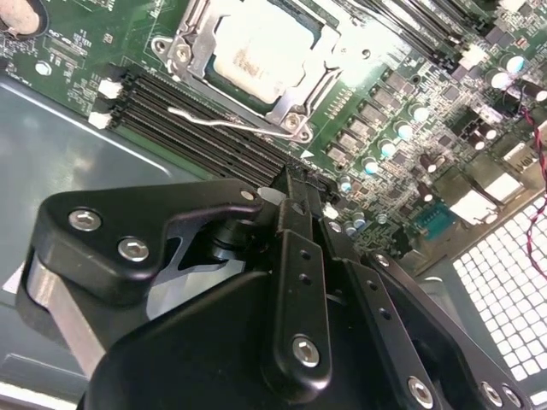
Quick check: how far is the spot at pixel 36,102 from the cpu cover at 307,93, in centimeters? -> Close to 15.5 centimeters.
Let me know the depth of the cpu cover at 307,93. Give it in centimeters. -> Maybe 18.5 centimeters.
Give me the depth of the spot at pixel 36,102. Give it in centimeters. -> About 19.3 centimeters.
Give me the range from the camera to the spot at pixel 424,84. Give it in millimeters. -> It's roughly 185 millimeters from the lens.
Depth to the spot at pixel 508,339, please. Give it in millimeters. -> I'd say 163 millimeters.
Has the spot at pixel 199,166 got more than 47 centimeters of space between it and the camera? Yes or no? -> no
